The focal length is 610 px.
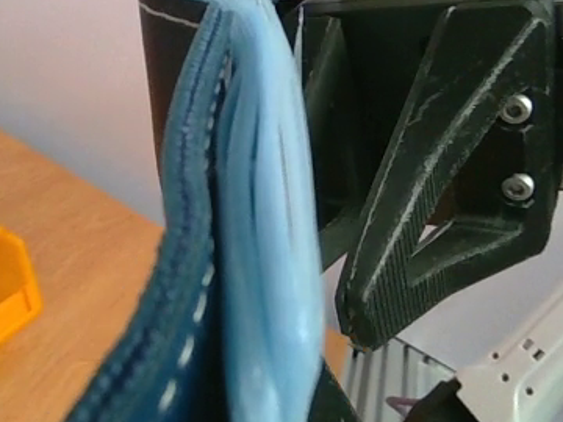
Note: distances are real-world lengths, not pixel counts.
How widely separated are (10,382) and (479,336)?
0.577 m

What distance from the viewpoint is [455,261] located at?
13.8 cm

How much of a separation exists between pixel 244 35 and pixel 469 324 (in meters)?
0.808

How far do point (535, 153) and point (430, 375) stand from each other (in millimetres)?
705

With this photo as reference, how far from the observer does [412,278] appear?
12.6cm

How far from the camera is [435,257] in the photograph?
139mm

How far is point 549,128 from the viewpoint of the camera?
15.3 centimetres

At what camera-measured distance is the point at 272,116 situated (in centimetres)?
6.2

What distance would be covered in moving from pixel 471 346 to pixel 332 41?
0.739 meters

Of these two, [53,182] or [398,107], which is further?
[53,182]

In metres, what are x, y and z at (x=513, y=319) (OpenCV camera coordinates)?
(0.292, 0.135, 0.800)

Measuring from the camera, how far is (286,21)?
173 millimetres

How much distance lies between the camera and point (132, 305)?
639 mm

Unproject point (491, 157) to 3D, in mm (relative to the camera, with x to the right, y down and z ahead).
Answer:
(52, -14, 154)

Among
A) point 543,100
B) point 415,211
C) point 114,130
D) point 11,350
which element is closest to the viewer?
point 415,211

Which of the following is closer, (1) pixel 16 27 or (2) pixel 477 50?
(2) pixel 477 50

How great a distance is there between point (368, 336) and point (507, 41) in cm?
7.0

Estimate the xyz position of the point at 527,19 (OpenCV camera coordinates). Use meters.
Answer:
(0.054, -0.042, 0.134)

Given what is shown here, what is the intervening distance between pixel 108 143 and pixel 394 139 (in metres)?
0.753

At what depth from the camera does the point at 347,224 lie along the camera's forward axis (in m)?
0.175

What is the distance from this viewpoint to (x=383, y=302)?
0.380 feet

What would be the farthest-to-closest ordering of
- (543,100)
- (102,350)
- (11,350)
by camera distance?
1. (102,350)
2. (11,350)
3. (543,100)
